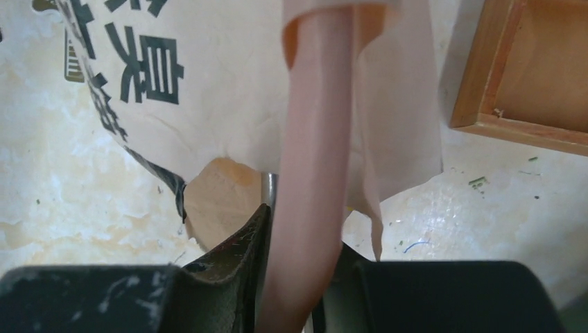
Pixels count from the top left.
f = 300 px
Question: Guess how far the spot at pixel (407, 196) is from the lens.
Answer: 21 centimetres.

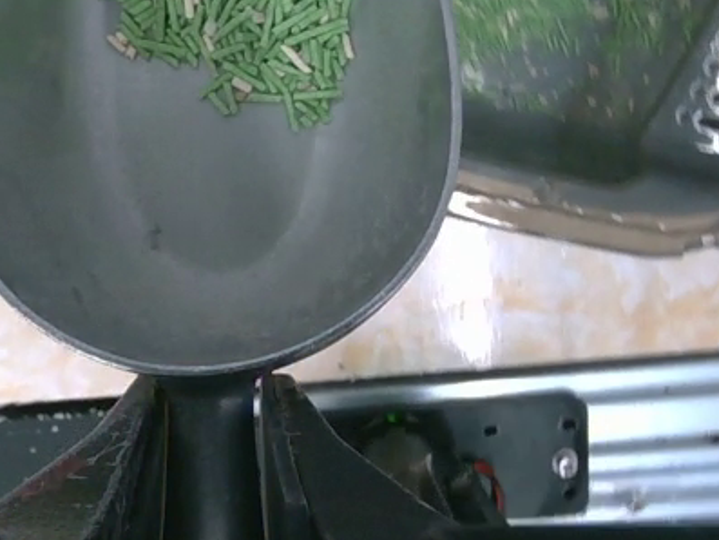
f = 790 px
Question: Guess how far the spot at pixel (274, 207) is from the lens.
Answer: 14 centimetres.

